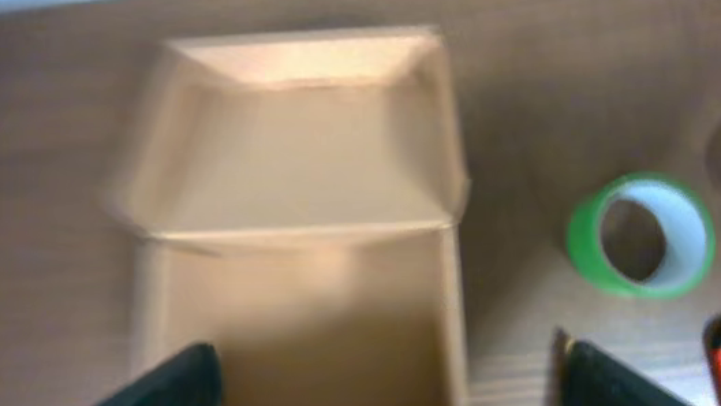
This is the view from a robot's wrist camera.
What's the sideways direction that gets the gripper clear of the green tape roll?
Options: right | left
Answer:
left
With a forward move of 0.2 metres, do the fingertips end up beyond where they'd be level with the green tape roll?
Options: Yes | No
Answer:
No
